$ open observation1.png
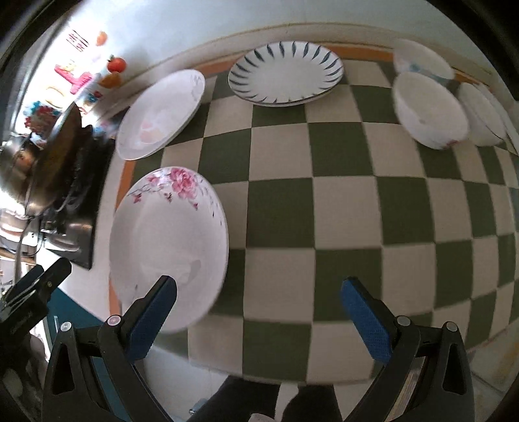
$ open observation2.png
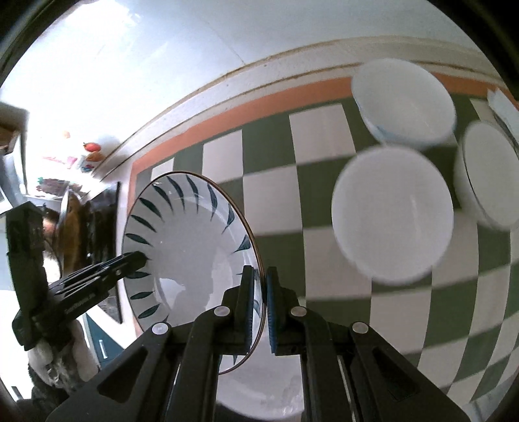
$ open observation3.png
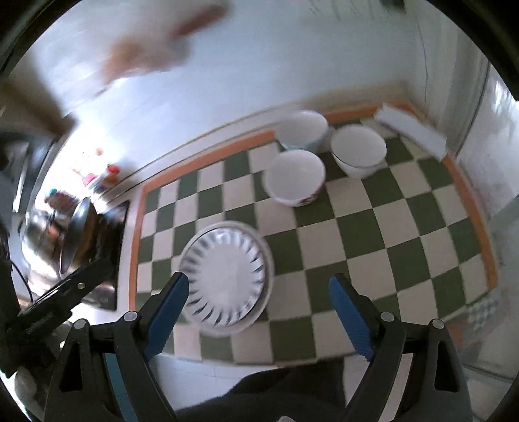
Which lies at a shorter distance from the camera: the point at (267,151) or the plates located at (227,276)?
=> The plates located at (227,276)
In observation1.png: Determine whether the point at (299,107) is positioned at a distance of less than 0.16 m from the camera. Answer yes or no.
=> No
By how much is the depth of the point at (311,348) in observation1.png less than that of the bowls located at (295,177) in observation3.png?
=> 0.223 m
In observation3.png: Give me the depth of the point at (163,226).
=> About 0.501 m
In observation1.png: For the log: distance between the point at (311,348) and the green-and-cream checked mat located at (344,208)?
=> About 0.154 m
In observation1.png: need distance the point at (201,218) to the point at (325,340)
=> About 0.198 m
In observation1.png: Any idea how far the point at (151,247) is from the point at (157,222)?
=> About 0.036 m
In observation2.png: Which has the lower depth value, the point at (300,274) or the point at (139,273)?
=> The point at (139,273)
